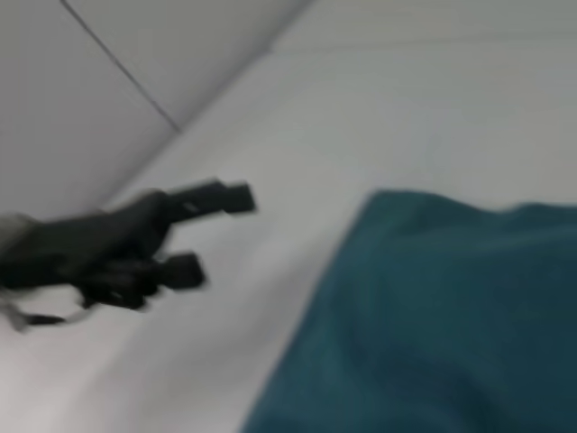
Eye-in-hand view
depth of the point at x=407, y=114

47.7 cm

distance the point at x=389, y=283 and the point at x=60, y=168

58.4 cm

Find out if the point at x=142, y=358 is farther than 33 cm from the camera

Yes

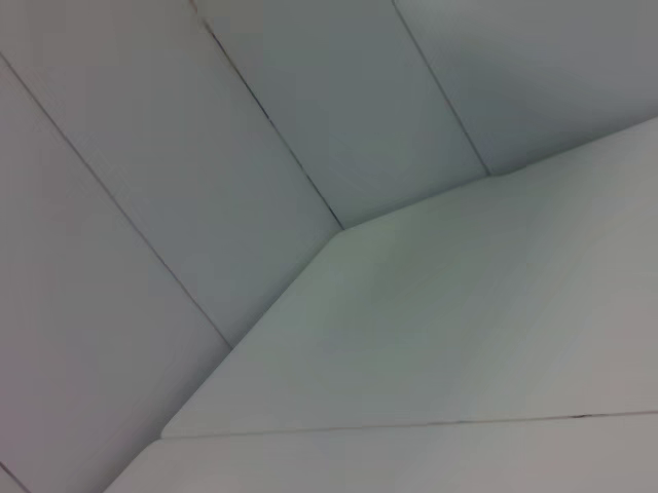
depth of the point at x=190, y=274

113.3 cm

distance the point at x=190, y=274 and the point at x=56, y=62

41.7 cm

Find out if the point at x=244, y=185 is farther than 50 cm from the camera

Yes

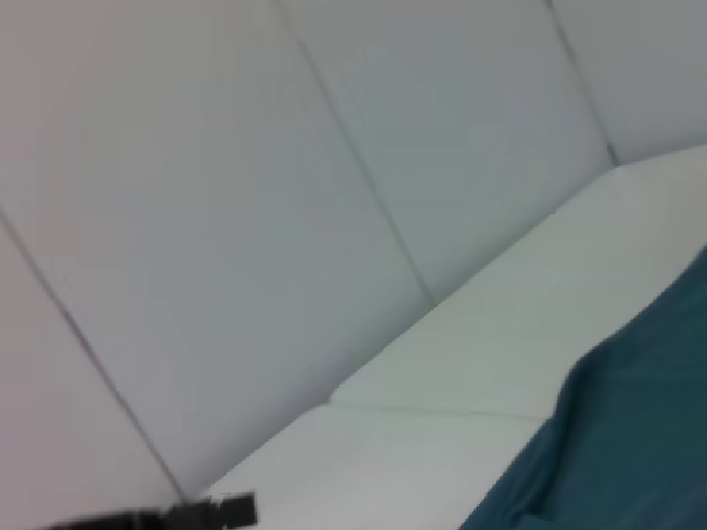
depth of the point at x=361, y=317

101.3 cm

distance the point at x=361, y=317 and the point at x=154, y=192

29.0 cm

Find out if the point at x=345, y=463 is farther than 150 cm from the camera

No

